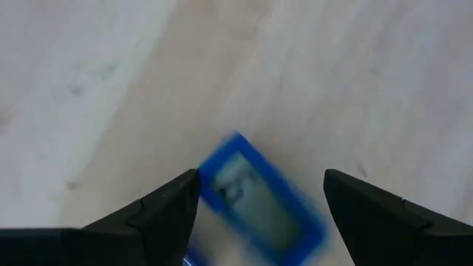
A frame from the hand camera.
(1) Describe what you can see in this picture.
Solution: A blurry view looks down on a pale, beige-grey surface with some faint marks on it. A blue rectangular object with a greyish-green middle lies near the bottom, and part of something else blue shows at the bottom edge. Dark gripper fingers reach in from the lower left and lower right.
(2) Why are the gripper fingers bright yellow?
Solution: They aren't yellow; they're black.
(3) The point at (258, 196) — how much sideways and how much up or down to line up? Answer in metres. Number only. Count left and down as positive.
Solution: (+0.000, +0.015)
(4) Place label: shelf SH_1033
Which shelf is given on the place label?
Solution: The place label gives shelf SH_1033.
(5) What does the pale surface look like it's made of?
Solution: Possibly wood, but it's too blurry to be sure.
